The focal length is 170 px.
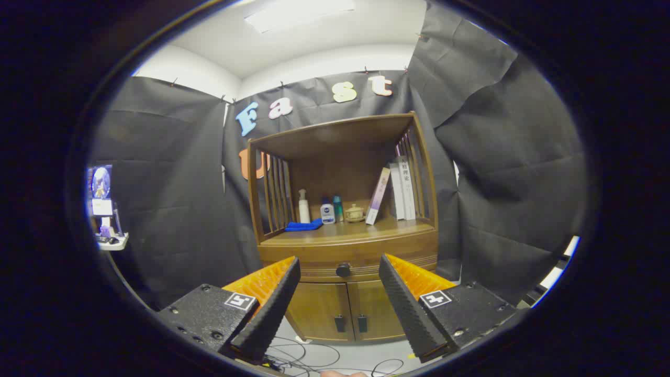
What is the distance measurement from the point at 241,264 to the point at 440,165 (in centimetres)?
202.9

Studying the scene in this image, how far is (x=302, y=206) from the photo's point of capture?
0.943 meters

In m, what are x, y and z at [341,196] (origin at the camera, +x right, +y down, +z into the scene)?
(0.007, 0.035, 1.012)

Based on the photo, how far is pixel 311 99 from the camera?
4.219 ft

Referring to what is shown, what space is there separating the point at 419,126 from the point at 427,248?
0.506 meters

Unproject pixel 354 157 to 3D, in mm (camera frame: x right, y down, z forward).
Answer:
(87, -235, 1009)

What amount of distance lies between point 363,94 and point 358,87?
12.1 centimetres

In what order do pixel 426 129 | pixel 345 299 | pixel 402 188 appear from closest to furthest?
pixel 345 299 < pixel 402 188 < pixel 426 129

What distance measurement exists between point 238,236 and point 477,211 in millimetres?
1993

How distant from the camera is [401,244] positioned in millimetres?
505

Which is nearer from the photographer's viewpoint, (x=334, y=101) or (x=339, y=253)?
(x=339, y=253)

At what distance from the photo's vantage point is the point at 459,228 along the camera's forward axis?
1007 mm

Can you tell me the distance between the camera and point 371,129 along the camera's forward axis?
674 mm

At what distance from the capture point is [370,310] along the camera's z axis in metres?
0.478

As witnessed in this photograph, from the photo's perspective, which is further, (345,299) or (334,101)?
(334,101)

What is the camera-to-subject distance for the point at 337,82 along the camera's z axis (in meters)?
1.264

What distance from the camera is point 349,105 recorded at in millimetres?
1237
